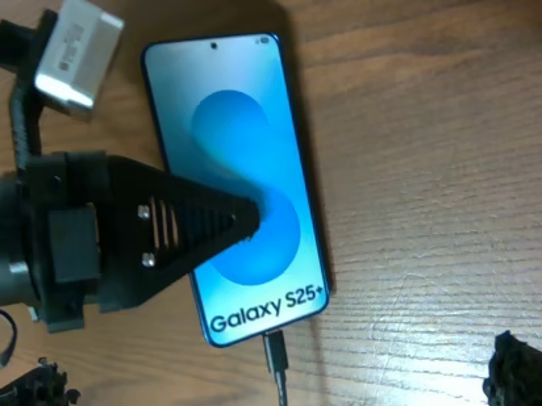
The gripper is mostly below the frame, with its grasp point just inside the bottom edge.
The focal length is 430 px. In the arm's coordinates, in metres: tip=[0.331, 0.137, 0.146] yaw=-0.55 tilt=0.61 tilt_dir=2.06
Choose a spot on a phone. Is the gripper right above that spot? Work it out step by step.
Phone: pixel (215, 76)
Where the gripper would land: (411, 267)
Error right in the image ≈ -0.091 m
Error up in the image ≈ 0.098 m
Image right, in the arm's axes = (cos(yaw), sin(yaw)) = (cos(-0.55), sin(-0.55)) = (0.853, -0.523)
Image up, in the arm's axes = (-sin(yaw), cos(yaw)) = (0.523, 0.853)
Move = error right · image right + error up · image up = -0.091 · (0.853, -0.523) + 0.098 · (0.523, 0.853) = (-0.026, 0.131) m
Goal = tip + move = (0.331, 0.137) + (-0.026, 0.131) = (0.305, 0.268) m
Distance to move = √((-0.026)² + 0.131²) = 0.134 m
Lined up (within 0.02 m)? 0.134 ≥ 0.02, so no
